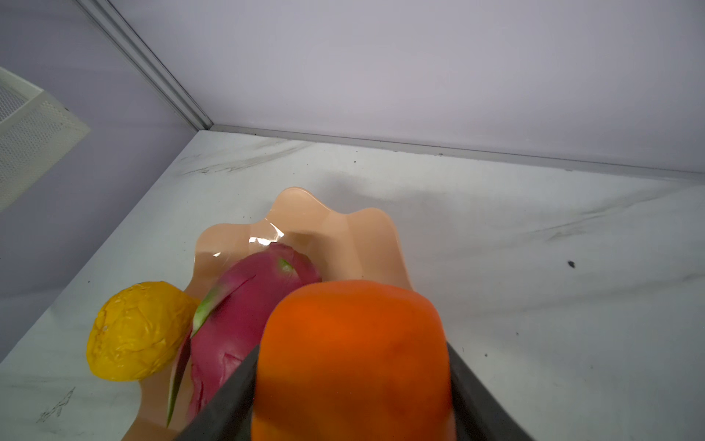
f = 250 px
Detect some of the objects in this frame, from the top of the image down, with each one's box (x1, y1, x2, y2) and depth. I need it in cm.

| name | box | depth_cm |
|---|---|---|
| beige plastic bowl | [123, 187, 413, 441] | 21.0 |
| pink dragon fruit | [167, 243, 321, 426] | 16.1 |
| yellow fruit | [86, 282, 198, 381] | 16.5 |

